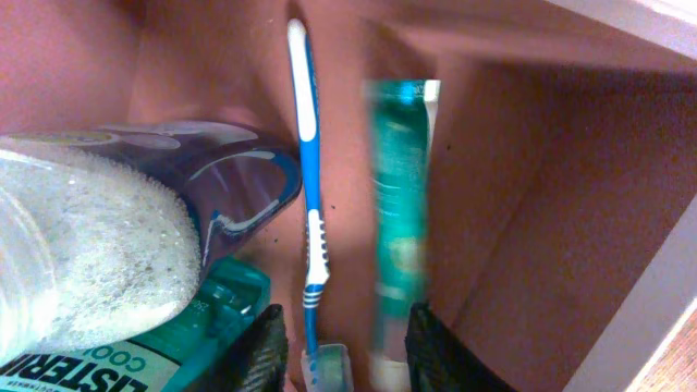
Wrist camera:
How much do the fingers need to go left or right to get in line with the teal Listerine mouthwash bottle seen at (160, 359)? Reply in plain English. The left-right offset of the teal Listerine mouthwash bottle seen at (160, 359) with respect to the end effector is 2.4 inches left.
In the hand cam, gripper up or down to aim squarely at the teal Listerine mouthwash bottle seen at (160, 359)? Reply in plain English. Pointing the TCP at the teal Listerine mouthwash bottle seen at (160, 359) means moving it in the image down.
